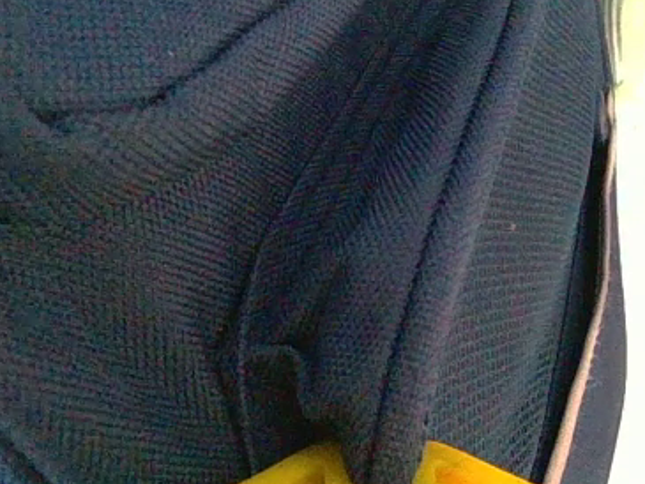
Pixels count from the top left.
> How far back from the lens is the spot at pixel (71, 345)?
Roughly 8.0 centimeters.
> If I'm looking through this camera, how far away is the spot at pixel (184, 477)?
Roughly 8.9 centimeters.
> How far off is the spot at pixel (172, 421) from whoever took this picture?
Roughly 8.8 centimeters.
